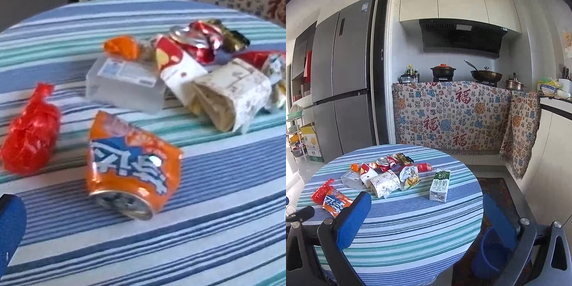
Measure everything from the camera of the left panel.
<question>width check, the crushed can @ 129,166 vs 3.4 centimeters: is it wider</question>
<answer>Yes</answer>
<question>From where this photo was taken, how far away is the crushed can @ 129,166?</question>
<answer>226 millimeters</answer>
